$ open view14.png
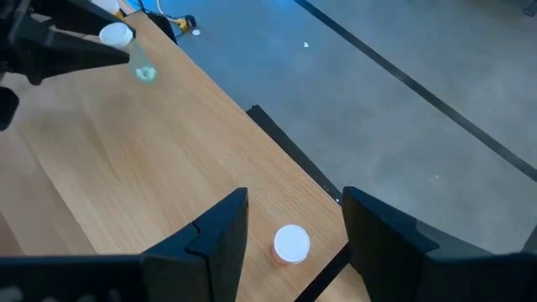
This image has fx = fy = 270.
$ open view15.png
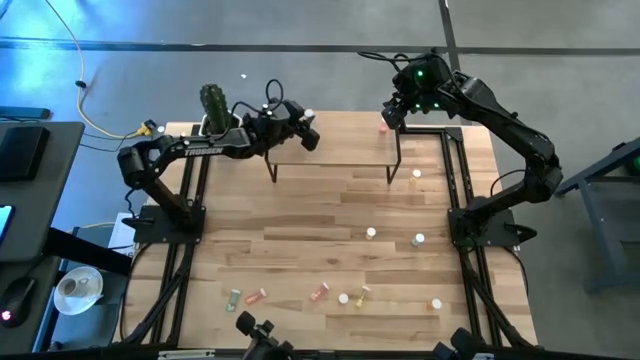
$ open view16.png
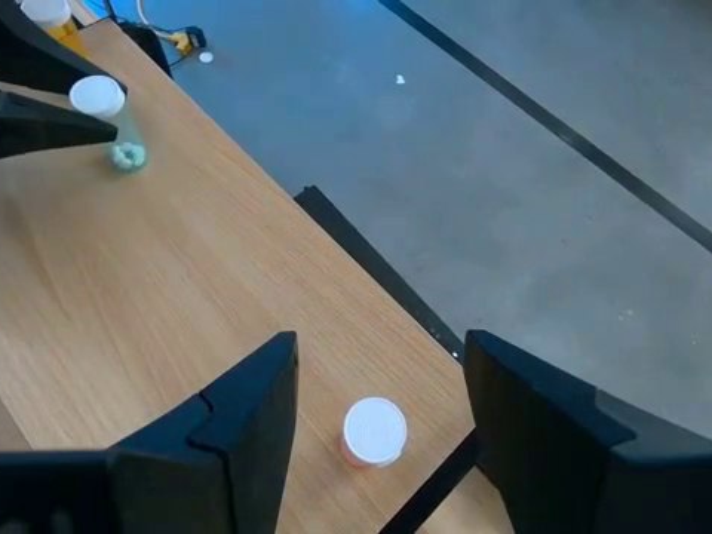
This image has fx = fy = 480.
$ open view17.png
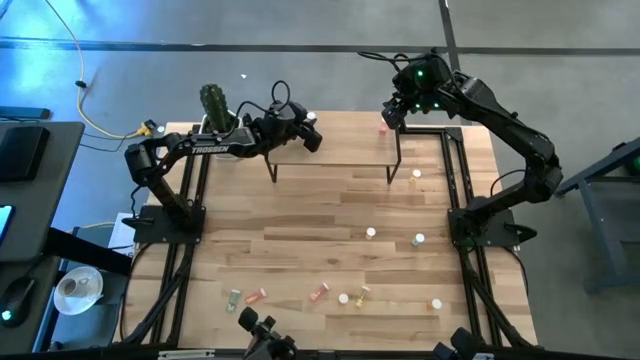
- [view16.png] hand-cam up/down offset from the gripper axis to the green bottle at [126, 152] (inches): up 0.7
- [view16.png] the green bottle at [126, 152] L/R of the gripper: left
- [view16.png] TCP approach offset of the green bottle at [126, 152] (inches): 8.2
